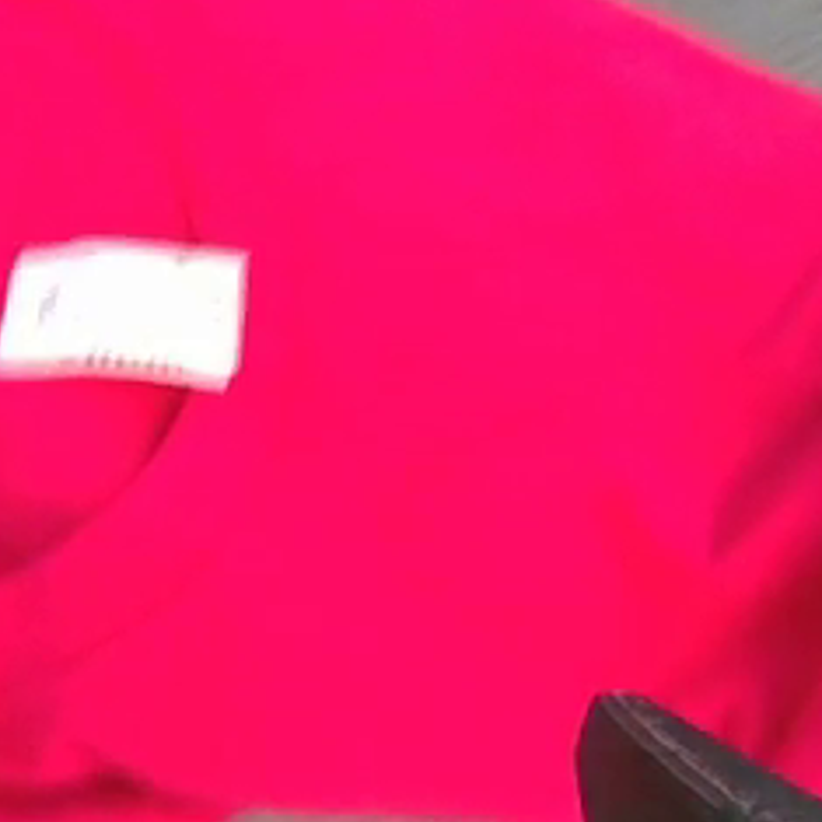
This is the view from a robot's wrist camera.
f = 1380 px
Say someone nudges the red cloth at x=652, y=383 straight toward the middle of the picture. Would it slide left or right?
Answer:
left
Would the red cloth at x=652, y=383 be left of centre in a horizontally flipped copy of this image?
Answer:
yes
